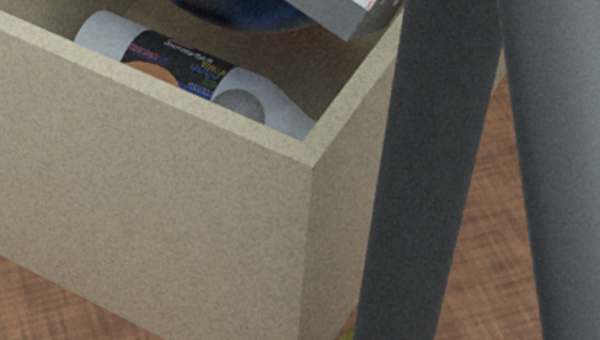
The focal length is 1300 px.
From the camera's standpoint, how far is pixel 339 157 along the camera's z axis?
67.7 centimetres

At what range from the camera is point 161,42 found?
3.027 feet

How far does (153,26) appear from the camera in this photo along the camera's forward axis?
40.19 inches

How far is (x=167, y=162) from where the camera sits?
0.698 meters

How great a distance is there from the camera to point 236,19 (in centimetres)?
85.3

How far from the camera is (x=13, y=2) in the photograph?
876 mm
